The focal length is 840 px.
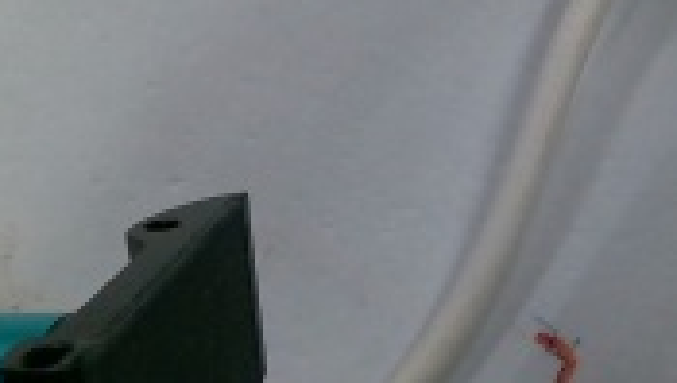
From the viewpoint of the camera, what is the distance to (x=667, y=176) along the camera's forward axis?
0.500ft

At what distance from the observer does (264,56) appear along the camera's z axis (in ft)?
0.551

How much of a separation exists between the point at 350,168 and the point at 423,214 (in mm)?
17

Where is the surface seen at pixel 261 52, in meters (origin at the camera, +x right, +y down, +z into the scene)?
(-0.014, -0.026, 0.168)

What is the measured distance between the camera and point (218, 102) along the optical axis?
6.63 inches

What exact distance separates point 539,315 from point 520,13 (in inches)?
2.29

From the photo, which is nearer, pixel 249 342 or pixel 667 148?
pixel 249 342

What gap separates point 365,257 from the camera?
0.526 feet

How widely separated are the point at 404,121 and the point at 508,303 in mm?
40

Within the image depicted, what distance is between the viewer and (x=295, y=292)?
162 mm

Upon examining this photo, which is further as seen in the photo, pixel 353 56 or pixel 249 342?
pixel 353 56

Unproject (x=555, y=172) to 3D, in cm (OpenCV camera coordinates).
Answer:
(4.1, -0.4, 15.6)

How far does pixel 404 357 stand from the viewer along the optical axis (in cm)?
15.6

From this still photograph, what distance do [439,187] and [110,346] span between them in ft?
0.305

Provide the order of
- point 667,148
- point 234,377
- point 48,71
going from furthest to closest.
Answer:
point 48,71, point 667,148, point 234,377

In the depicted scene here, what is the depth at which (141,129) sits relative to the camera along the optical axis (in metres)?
0.170

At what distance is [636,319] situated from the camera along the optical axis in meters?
0.150

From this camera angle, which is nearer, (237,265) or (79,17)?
(237,265)

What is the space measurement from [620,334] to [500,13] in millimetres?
66

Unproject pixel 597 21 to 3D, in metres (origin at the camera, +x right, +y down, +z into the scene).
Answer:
(0.046, -0.030, 0.145)

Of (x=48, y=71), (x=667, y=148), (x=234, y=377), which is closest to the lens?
(x=234, y=377)

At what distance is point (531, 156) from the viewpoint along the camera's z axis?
5.87 inches

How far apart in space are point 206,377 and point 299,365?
0.066 m
